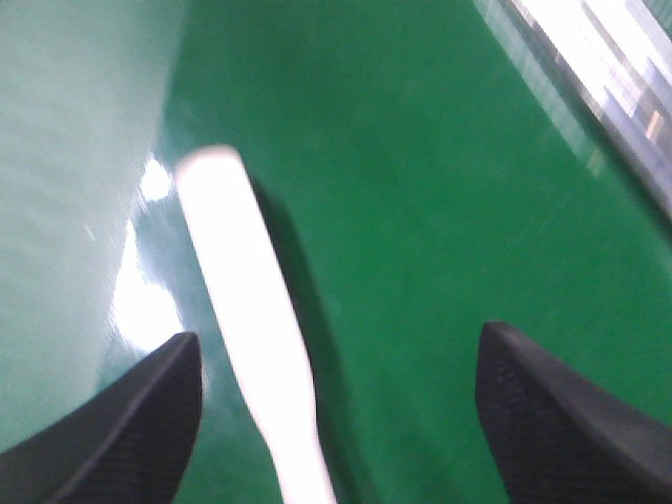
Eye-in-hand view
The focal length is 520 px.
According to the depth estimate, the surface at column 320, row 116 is 35.5cm from the camera.
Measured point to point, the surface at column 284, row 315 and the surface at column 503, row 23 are 26.8cm apart.
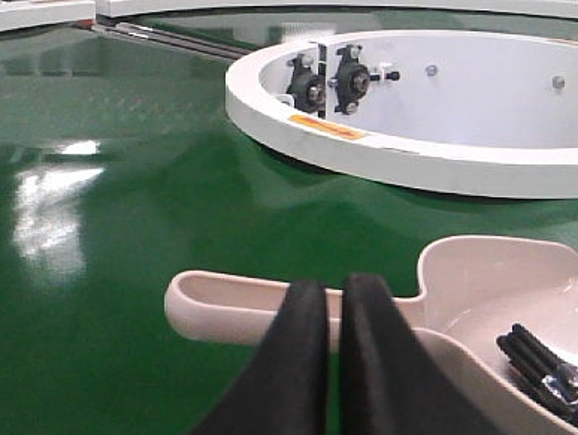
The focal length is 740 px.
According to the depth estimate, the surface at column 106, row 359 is 41.4cm from the camera.
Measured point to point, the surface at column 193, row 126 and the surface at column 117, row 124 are 7.9cm apart.
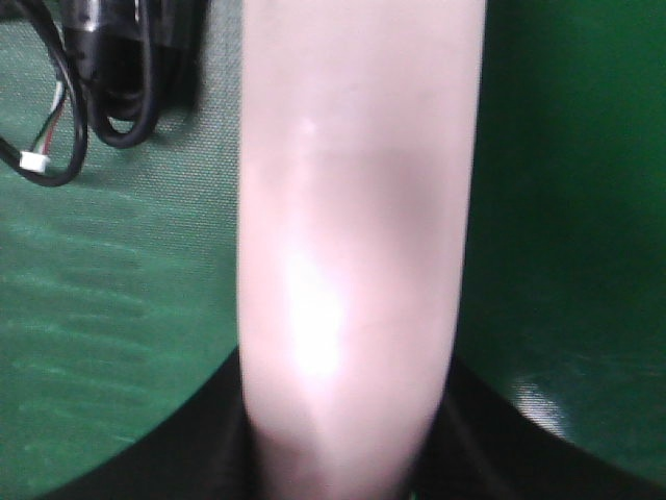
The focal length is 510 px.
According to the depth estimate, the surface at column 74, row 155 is 16.8cm from the camera.
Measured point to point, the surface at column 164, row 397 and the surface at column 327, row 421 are 15.8cm apart.
